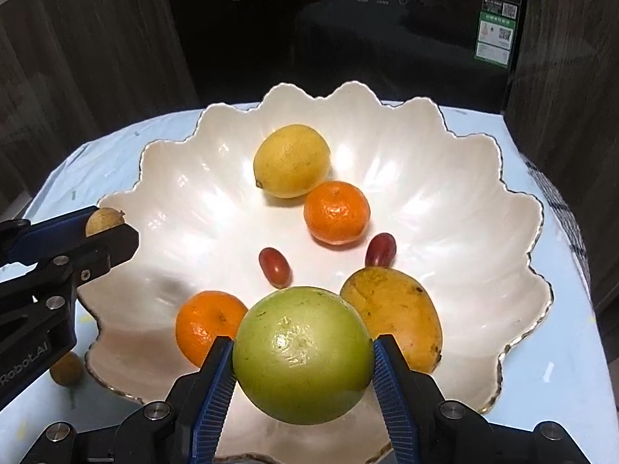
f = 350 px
(1) Is the left half of the image free of the part of the white scalloped bowl @ x=467, y=235?
Solution: Yes
(2) If you rotated this photo by 180 degrees, would the lemon @ x=293, y=158 be the lower of the two, compared with the green apple @ x=302, y=356?
Solution: Yes
(3) If air were blown at the white scalloped bowl @ x=467, y=235 from the photo's middle outward, which way would the white scalloped bowl @ x=467, y=235 be pushed, left or right?
Solution: Right
(4) Scanning upward from the bottom edge of the image, which of the lemon @ x=293, y=158 or the green apple @ x=302, y=356 do you hit last?
Solution: The lemon
(5) With depth measured from the camera, does `depth(the lemon @ x=293, y=158) > depth(the green apple @ x=302, y=356)` hold?
Solution: Yes
